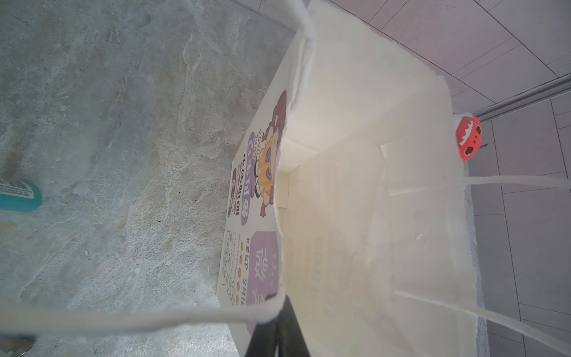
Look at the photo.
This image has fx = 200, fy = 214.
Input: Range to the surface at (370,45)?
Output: 5.6 in
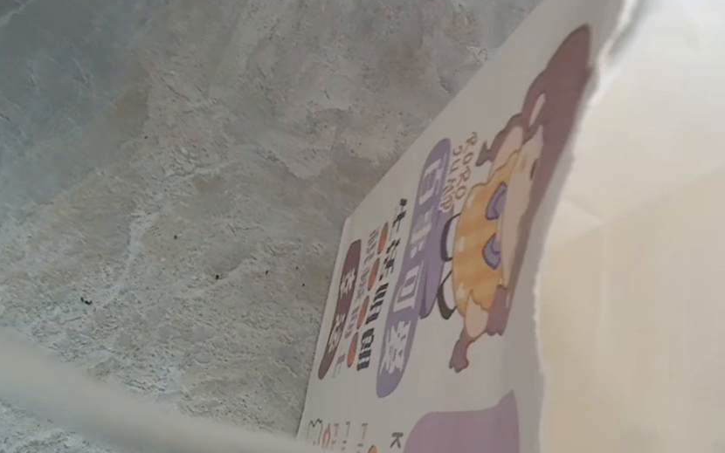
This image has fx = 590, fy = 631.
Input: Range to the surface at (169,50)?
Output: 13.5 in
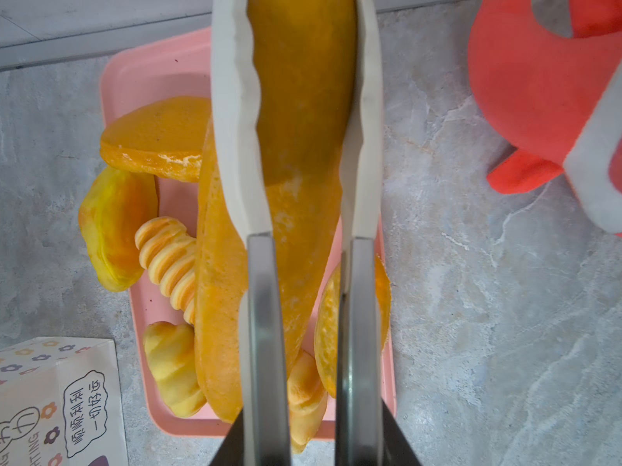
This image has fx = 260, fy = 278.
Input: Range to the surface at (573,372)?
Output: 8.6 in
